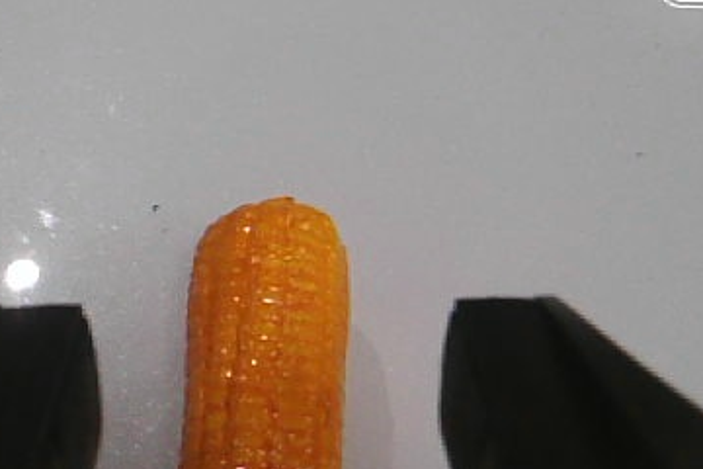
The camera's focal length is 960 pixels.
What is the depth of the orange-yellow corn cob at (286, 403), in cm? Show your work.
Actual size ≈ 3.8 cm
Edge pixels: (186, 400), (343, 405)
Size in the image = √((343 − 186)² + (405 − 400)²) = 157 px
Distance = focal length × actual size ÷ size in the image = 960 × 3.8 ÷ 157 = 23.2 cm
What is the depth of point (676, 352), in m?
0.285
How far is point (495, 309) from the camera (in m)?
0.109
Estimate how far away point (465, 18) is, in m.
0.371
